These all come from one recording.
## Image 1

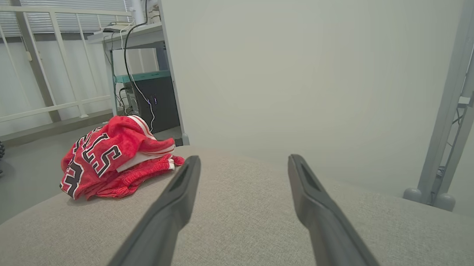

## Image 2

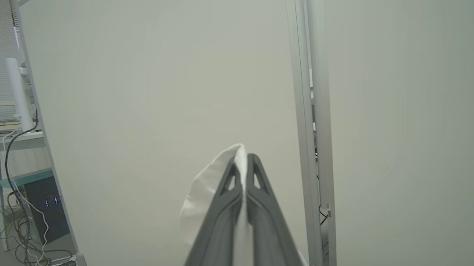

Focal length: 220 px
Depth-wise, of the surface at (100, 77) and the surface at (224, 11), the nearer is the surface at (224, 11).
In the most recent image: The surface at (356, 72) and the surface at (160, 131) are 43cm apart.
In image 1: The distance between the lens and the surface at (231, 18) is 72cm.
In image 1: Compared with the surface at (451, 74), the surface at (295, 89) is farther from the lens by 23cm.
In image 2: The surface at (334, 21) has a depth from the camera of 37cm.
